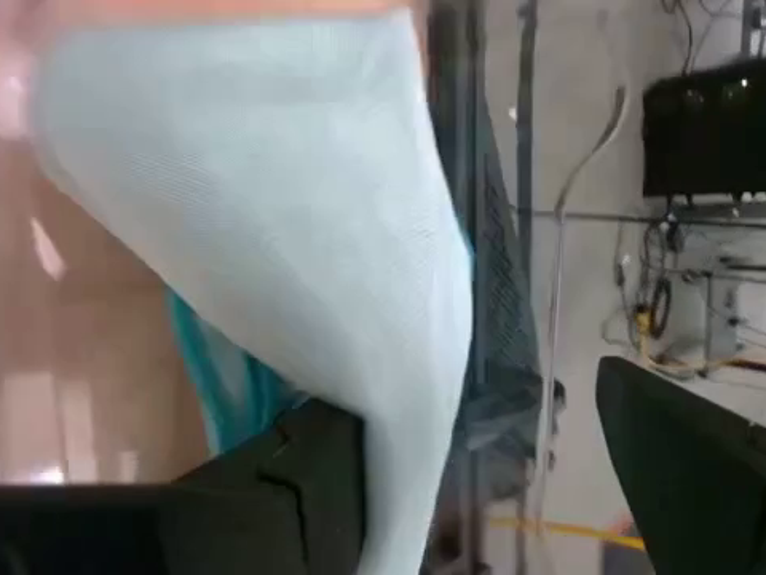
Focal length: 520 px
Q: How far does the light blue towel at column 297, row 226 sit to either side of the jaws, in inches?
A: left: 1.4
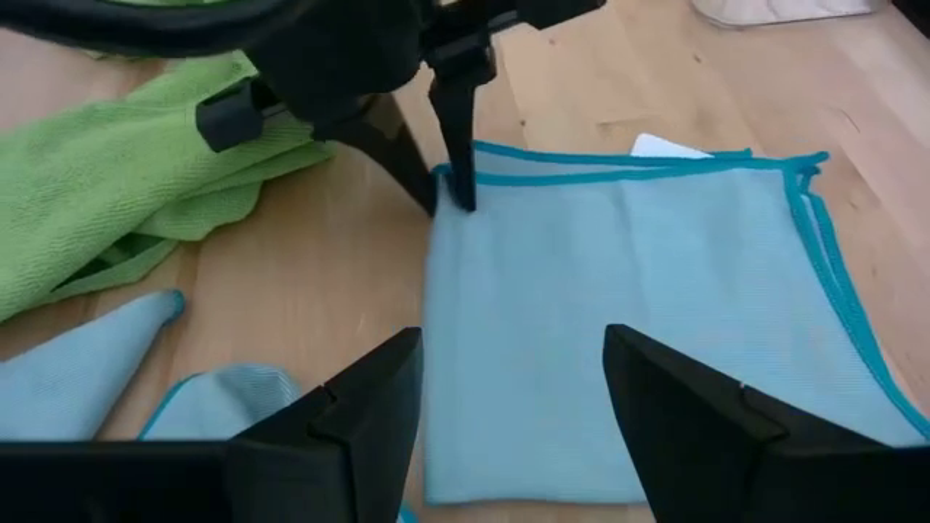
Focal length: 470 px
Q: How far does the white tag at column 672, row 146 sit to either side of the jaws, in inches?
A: right: 4.4
